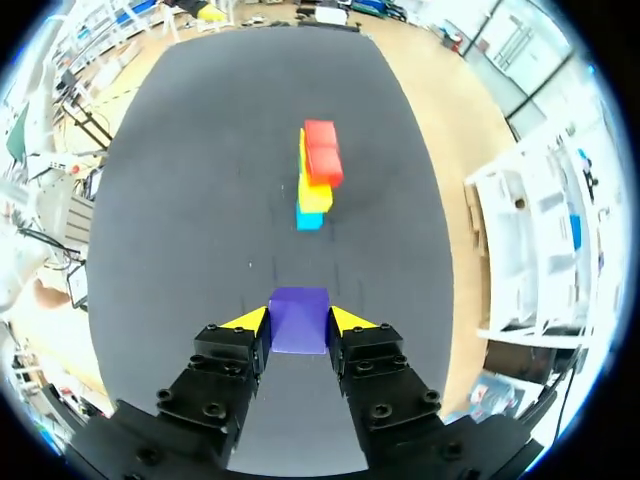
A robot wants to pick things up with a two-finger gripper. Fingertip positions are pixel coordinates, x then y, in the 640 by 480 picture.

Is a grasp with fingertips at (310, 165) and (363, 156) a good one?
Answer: No

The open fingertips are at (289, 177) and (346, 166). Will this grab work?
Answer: Yes

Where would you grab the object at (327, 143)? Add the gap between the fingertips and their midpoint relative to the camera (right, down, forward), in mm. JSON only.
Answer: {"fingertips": [[281, 169], [352, 167]], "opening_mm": 77, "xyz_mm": [12, -69, 216]}

